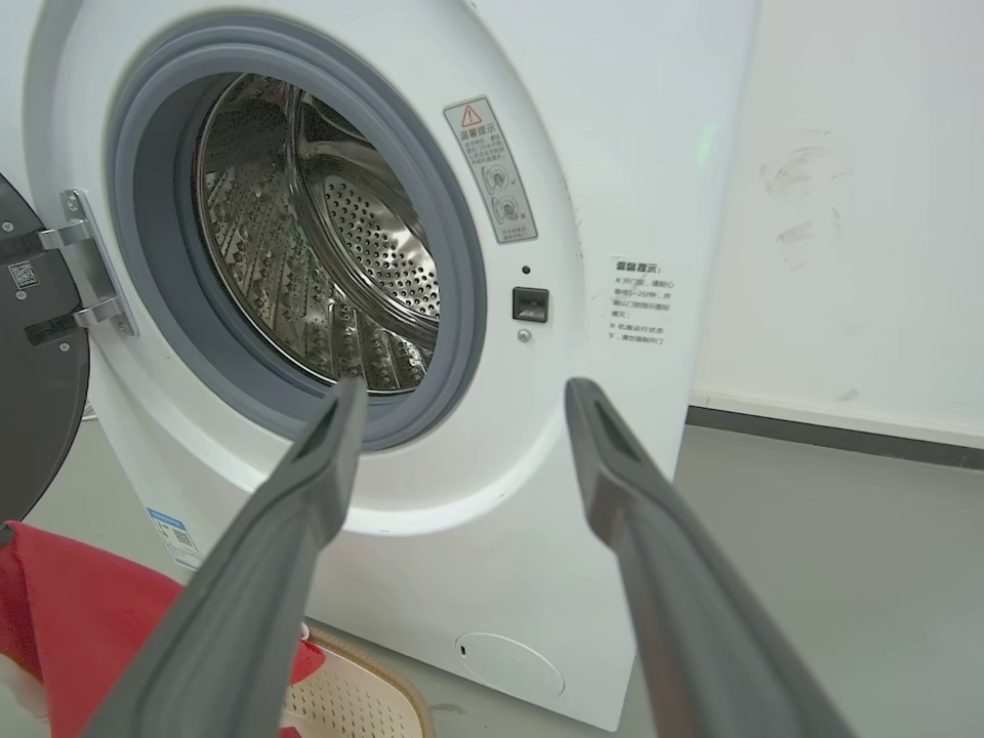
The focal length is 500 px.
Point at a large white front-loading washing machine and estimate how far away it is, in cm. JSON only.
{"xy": [384, 193], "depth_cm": 75.2}
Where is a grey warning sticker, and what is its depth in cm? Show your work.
Position in the image: (472, 116)
Edge pixels: (465, 102), (523, 240)
Apparent size = sqrt((523 - 465)^2 + (240 - 102)^2) = 150 px
Real size ≈ 8.2 cm
Depth = focal length * real size / apparent size = 500 * 8.2 / 150 = 27.3 cm
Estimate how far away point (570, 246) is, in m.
0.286
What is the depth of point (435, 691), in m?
0.576
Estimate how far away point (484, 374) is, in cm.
36.4
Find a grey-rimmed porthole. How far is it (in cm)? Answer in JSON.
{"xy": [298, 239], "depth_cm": 79.5}
